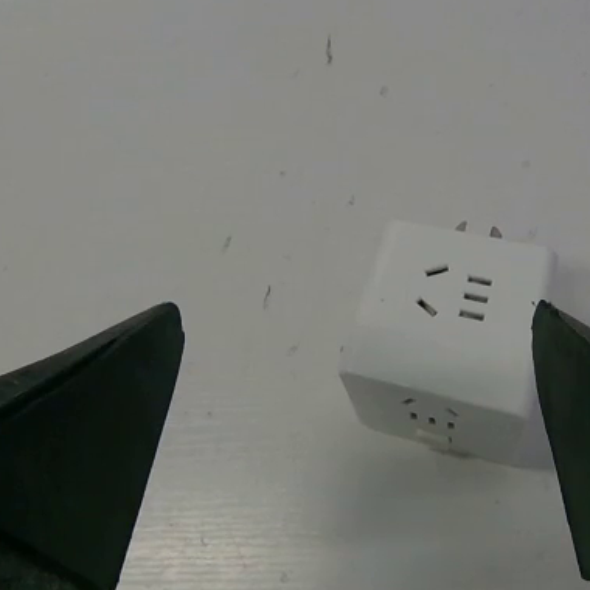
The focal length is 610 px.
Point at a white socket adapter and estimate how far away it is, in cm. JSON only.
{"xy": [435, 356], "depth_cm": 18.7}
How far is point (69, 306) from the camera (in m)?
0.279
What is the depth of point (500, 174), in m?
0.294
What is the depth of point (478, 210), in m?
0.284
